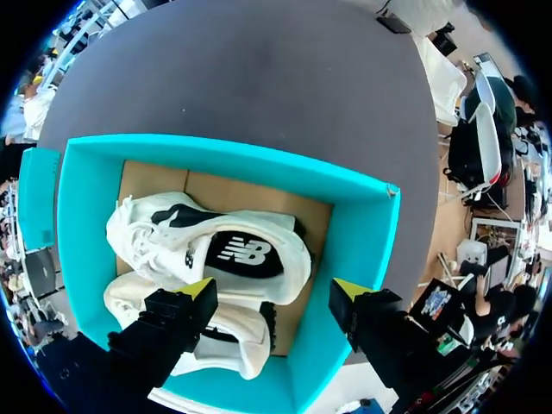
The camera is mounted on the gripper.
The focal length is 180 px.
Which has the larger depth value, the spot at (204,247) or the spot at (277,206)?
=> The spot at (277,206)
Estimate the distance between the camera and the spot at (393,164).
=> Around 25.1 cm
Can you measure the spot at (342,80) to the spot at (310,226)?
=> Around 26.0 cm
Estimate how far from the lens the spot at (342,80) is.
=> Around 24.3 cm
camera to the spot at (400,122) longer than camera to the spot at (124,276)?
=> Yes
